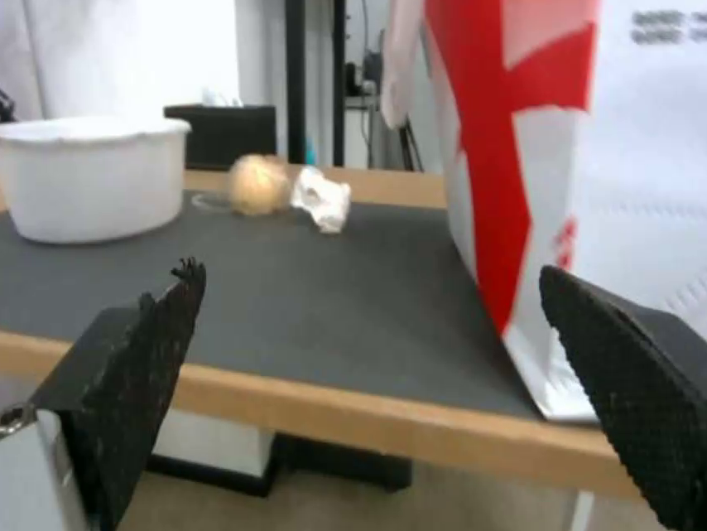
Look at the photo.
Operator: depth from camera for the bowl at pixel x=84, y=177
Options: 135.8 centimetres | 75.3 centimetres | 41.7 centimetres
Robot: 41.7 centimetres
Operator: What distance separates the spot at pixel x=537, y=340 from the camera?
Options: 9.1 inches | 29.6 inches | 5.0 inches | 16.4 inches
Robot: 9.1 inches
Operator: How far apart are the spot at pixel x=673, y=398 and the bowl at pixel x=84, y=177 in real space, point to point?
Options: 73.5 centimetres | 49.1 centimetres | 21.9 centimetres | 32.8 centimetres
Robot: 49.1 centimetres
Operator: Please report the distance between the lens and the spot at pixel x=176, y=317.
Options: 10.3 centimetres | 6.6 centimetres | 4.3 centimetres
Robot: 10.3 centimetres
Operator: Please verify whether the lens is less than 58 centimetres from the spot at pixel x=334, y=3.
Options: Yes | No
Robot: No
